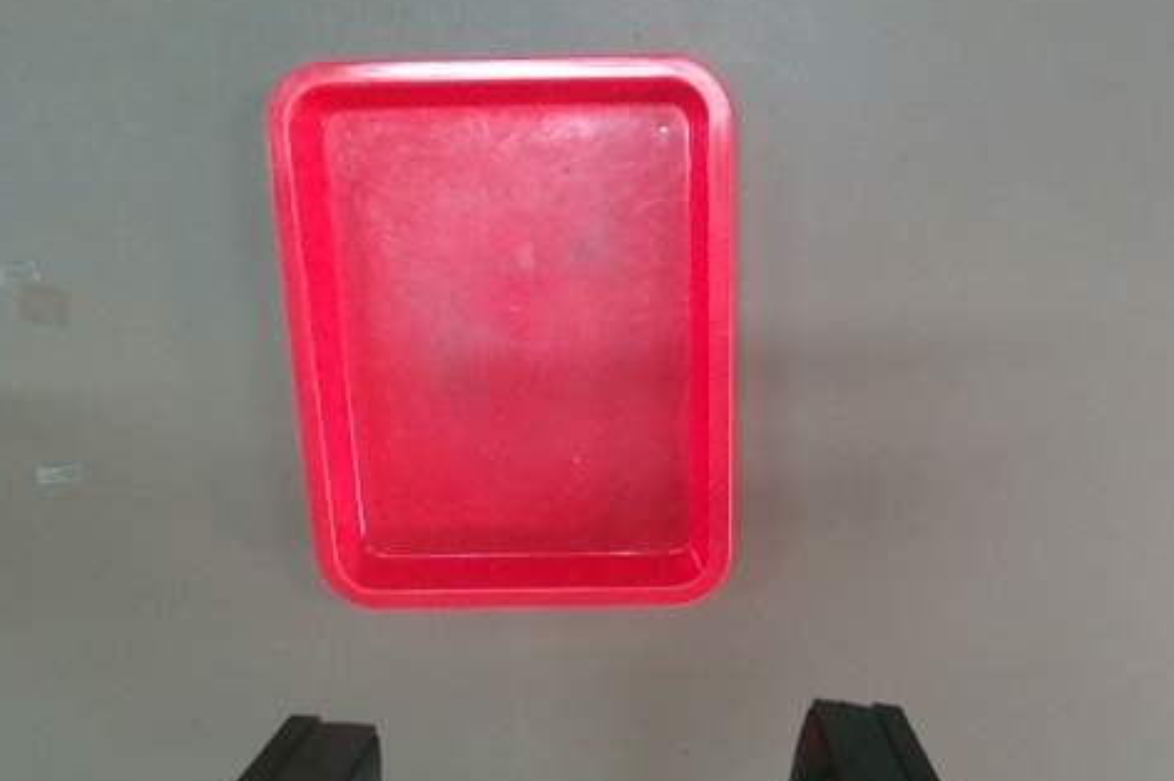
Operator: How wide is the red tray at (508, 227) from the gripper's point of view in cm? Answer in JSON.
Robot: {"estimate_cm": 26.2}
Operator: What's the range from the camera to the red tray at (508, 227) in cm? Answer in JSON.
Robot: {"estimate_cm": 58.3}
